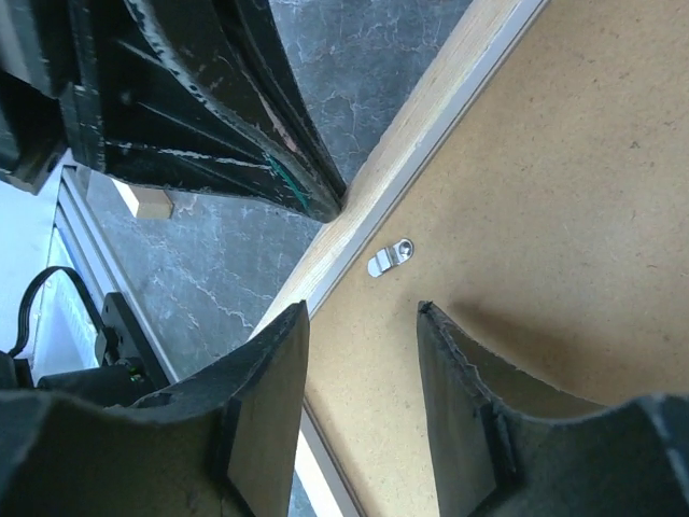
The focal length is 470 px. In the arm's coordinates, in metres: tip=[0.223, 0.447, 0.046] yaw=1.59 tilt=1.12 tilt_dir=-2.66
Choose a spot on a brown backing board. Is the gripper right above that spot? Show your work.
Brown backing board: pixel (612, 209)
Spot straight below the gripper: (410, 309)
Gap right in the picture ≈ 0.069 m
Gap up in the picture ≈ 0.029 m
Picture right, in the arm's axes = (cos(yaw), sin(yaw)) = (cos(1.59), sin(1.59)) = (-0.019, 1.000)
Picture up, in the arm's axes = (-sin(yaw), cos(yaw)) = (-1.000, -0.019)
Move = gap right * picture right + gap up * picture up = 0.069 * (-0.019, 1.000) + 0.029 * (-1.000, -0.019) = (-0.030, 0.068) m
New position = tip + move = (0.223, 0.447) + (-0.030, 0.068) = (0.193, 0.515) m
Distance to move = sqrt((-0.030)^2 + 0.068^2) = 0.074 m
Lined up (within 0.02 m)? 0.074 >= 0.02, so no
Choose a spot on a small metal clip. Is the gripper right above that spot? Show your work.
Small metal clip: pixel (393, 255)
Spot straight below the gripper: (410, 309)
Gap right in the picture ≈ -0.007 m
Gap up in the picture ≈ 0.019 m
Picture right, in the arm's axes = (cos(yaw), sin(yaw)) = (cos(1.59), sin(1.59)) = (-0.019, 1.000)
Picture up, in the arm's axes = (-sin(yaw), cos(yaw)) = (-1.000, -0.019)
Move = gap right * picture right + gap up * picture up = -0.007 * (-0.019, 1.000) + 0.019 * (-1.000, -0.019) = (-0.019, -0.007) m
New position = tip + move = (0.223, 0.447) + (-0.019, -0.007) = (0.204, 0.440) m
Distance to move = sqrt((-0.019)^2 + (-0.007)^2) = 0.02025 m
Lined up (within 0.02 m)? 0.02025 >= 0.02, so no
